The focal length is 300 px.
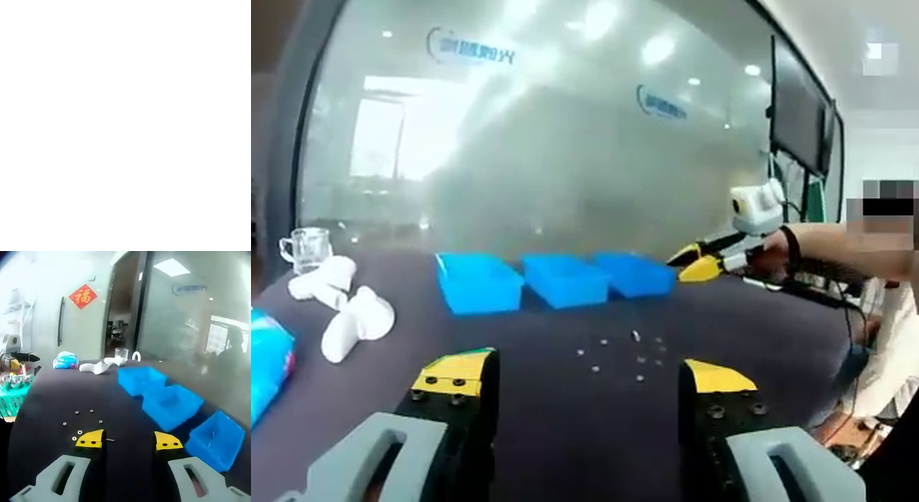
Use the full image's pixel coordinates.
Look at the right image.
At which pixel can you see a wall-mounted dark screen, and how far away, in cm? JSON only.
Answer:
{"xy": [799, 111], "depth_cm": 74.0}

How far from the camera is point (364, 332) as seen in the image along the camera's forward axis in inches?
10.44

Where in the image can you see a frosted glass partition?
(559, 119)

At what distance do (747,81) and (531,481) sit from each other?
162.8cm

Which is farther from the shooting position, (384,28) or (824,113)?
(824,113)

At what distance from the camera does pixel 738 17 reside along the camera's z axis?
103.2 centimetres

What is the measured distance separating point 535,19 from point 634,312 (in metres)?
0.771

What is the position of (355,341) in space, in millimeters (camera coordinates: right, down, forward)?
(-258, 107, 248)

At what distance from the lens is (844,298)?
0.542 m

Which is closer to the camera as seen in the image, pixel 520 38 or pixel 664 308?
pixel 664 308

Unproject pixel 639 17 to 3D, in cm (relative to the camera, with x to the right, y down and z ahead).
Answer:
(18.3, -78.9, 76.6)

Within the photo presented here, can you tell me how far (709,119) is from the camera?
40.41 inches

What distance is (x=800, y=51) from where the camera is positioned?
151.3 centimetres

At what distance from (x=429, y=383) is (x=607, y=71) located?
0.904m

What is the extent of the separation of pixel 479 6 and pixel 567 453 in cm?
88.8

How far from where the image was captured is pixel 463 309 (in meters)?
0.396

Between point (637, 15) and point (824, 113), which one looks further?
point (824, 113)

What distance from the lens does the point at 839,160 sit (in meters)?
2.504

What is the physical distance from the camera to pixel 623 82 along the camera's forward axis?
2.627ft
